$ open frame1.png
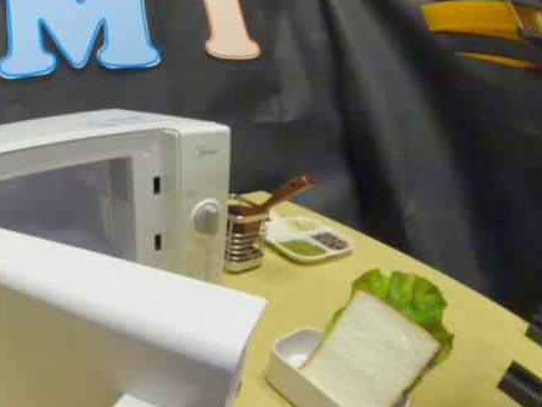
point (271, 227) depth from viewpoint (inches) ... 31.9
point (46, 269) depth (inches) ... 4.6
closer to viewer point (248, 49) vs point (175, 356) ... point (175, 356)
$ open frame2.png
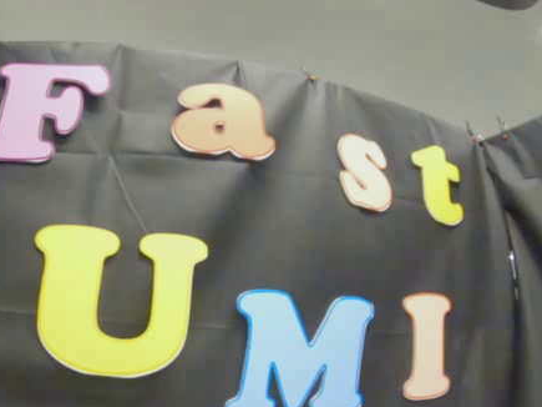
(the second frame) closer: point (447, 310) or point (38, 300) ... point (38, 300)
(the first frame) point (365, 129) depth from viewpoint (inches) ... 44.8
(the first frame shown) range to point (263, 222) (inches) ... 26.1
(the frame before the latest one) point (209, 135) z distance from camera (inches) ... 18.6
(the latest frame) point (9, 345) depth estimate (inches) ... 22.3
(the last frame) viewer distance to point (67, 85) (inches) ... 36.6
